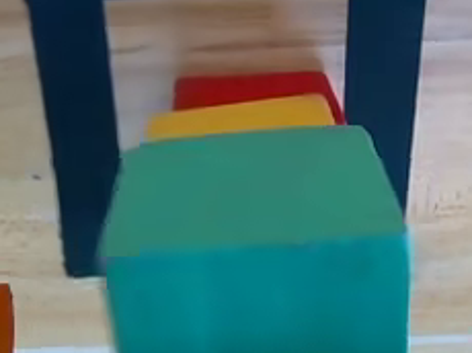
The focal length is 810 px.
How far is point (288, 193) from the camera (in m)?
0.121
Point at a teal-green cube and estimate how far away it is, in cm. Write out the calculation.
Position in the image: (253, 247)
Opposite edges: (109, 310), (410, 290)
Span in the image = √((410 - 109)² + (310 - 290)²) = 302 px
Actual span ≈ 4.2 cm
Depth = focal length × actual span / span in the image = 810 × 4.2 / 302 = 11.3 cm
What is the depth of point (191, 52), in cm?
21.2
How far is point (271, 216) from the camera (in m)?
0.116
